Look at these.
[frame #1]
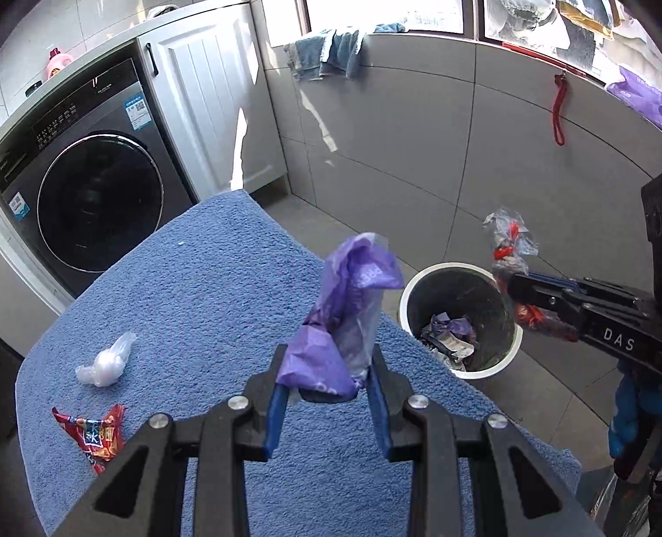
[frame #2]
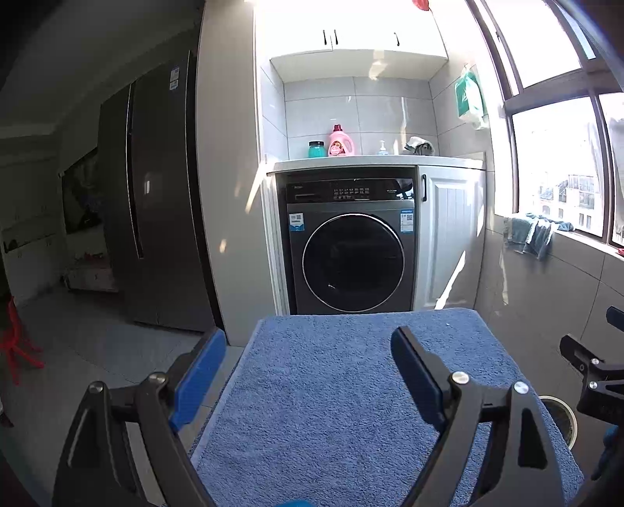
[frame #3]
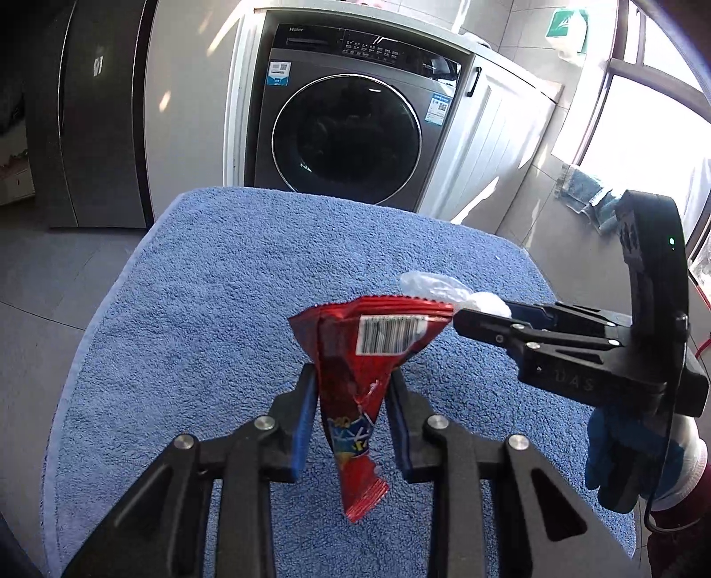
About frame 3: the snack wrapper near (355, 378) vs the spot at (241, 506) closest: the spot at (241, 506)
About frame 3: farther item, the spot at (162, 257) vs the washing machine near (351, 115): the washing machine near (351, 115)
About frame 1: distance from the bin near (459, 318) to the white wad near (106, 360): 67.7 cm
